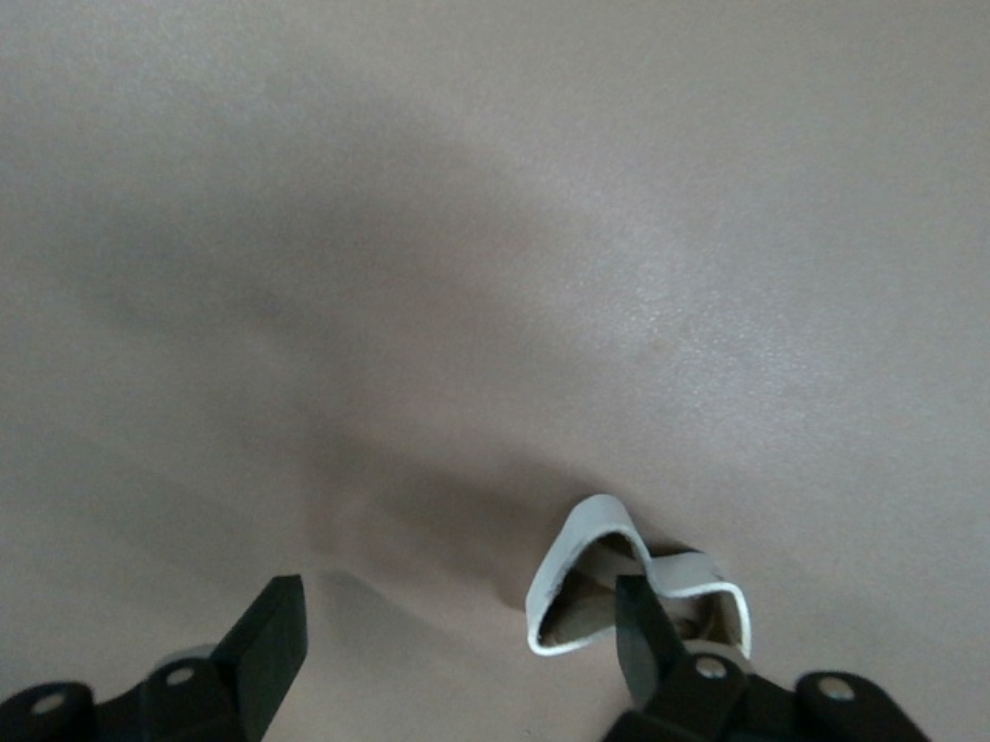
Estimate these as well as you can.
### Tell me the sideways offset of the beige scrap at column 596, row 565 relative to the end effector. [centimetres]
3.6 centimetres to the right

